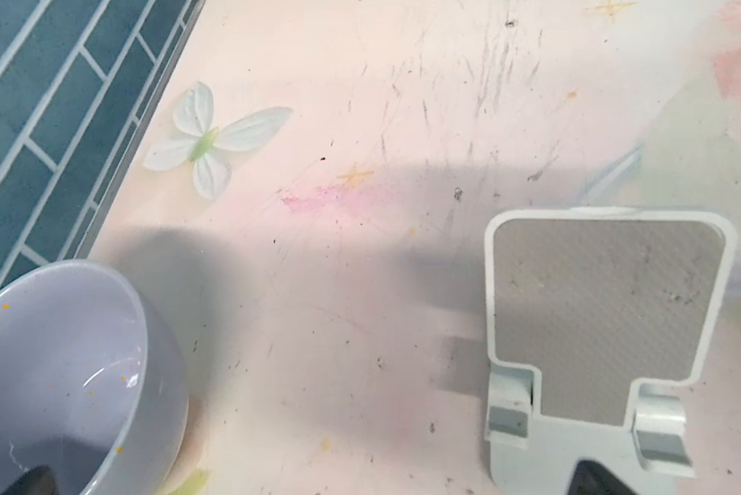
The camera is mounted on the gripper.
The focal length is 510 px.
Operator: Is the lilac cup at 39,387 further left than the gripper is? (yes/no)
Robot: yes
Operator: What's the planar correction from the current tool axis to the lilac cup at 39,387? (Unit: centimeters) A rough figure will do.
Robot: 14 centimeters to the left; 13 centimeters down
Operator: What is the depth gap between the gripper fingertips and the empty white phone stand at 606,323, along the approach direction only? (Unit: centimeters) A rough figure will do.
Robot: approx. 7 centimeters
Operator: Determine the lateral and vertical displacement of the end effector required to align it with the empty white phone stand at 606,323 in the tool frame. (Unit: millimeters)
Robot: 100 millimeters to the right; 25 millimeters down
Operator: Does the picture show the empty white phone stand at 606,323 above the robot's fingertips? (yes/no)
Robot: yes
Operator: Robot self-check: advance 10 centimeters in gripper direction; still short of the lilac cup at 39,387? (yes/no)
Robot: yes
